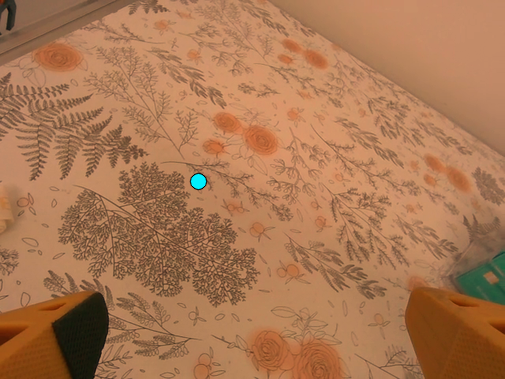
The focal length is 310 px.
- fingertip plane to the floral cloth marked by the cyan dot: 19.1 centimeters
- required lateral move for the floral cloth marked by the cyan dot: left
